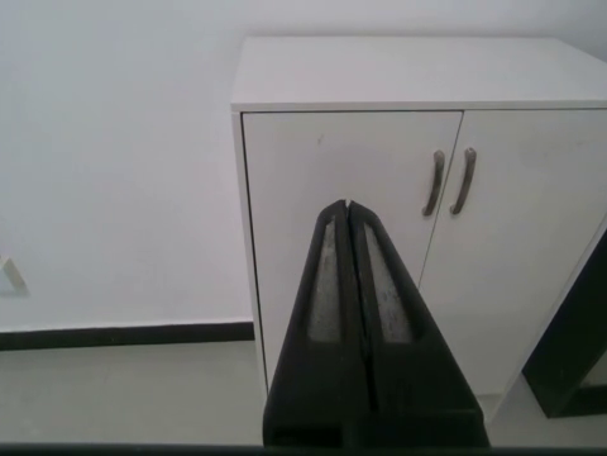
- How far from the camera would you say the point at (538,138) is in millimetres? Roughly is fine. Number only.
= 472
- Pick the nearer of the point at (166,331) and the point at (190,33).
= point at (190,33)
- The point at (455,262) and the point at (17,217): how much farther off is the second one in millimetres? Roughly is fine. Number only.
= 228
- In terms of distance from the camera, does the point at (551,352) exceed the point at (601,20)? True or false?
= true
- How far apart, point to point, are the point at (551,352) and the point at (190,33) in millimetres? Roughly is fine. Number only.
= 948
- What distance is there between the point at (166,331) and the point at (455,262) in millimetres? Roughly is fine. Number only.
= 748
